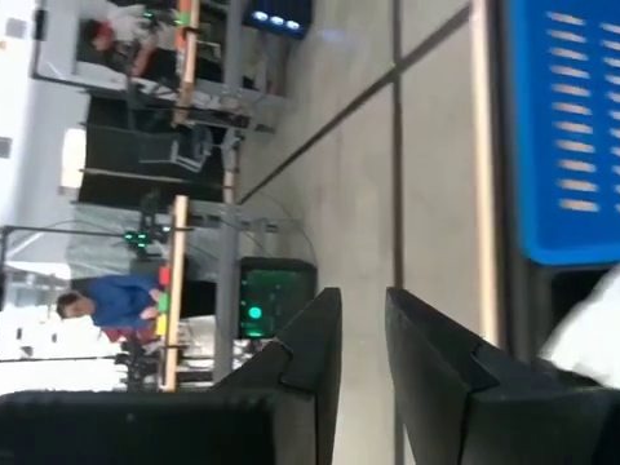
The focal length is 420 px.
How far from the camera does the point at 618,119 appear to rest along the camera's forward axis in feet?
0.478

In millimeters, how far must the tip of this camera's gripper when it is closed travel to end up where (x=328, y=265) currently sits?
2416

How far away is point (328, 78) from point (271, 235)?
1.319 m

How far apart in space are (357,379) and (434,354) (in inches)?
86.00

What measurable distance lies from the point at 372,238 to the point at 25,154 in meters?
3.372

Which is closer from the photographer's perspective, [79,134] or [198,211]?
[198,211]

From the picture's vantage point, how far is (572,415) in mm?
37

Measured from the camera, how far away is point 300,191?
3.053 m

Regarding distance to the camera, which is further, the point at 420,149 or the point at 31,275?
the point at 31,275

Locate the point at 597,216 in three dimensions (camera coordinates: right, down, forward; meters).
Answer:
(0.097, -0.006, 0.137)

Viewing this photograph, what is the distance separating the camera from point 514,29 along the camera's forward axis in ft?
0.469

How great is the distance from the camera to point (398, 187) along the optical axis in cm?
189.4

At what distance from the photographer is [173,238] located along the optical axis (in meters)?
2.601

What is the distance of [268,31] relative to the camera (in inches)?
121.59

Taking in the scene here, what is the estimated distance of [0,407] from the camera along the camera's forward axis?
0.036 meters

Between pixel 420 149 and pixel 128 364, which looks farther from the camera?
pixel 128 364

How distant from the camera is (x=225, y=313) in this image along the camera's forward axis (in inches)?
101.98

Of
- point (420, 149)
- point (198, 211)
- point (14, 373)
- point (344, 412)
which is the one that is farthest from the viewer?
point (14, 373)

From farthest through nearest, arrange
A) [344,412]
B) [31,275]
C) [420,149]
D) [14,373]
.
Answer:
[31,275] → [14,373] → [344,412] → [420,149]

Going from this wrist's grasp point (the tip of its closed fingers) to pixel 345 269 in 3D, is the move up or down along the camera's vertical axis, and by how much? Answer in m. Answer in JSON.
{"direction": "down", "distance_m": 0.184}

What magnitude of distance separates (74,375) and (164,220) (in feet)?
5.223

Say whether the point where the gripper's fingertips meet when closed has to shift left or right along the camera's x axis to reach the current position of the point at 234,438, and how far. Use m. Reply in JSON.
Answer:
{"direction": "left", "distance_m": 0.021}

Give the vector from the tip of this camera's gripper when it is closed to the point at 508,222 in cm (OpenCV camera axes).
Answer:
(7.7, -2.5, 8.0)

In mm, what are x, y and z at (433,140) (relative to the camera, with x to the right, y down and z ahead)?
(503, -377, 1688)

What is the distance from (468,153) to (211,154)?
338.4 centimetres

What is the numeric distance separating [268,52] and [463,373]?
151.03 inches

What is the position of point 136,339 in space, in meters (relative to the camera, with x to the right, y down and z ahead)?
(-1.195, 0.735, 2.915)
